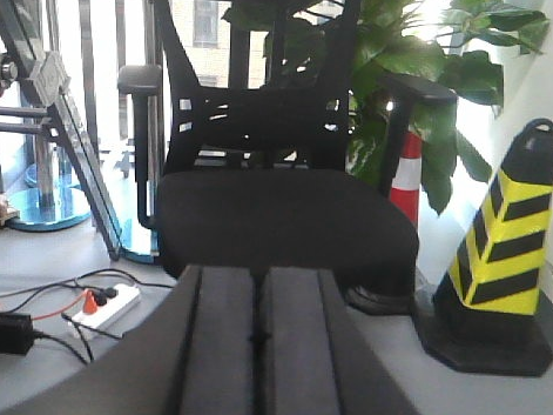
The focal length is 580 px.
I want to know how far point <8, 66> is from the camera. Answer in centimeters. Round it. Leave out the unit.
97
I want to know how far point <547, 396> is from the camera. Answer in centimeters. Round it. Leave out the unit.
141
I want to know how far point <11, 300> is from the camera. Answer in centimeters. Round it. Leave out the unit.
157
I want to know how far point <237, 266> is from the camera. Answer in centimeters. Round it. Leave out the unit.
97
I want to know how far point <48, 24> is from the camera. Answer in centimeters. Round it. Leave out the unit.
186
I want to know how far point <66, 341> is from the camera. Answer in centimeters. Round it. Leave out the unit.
144
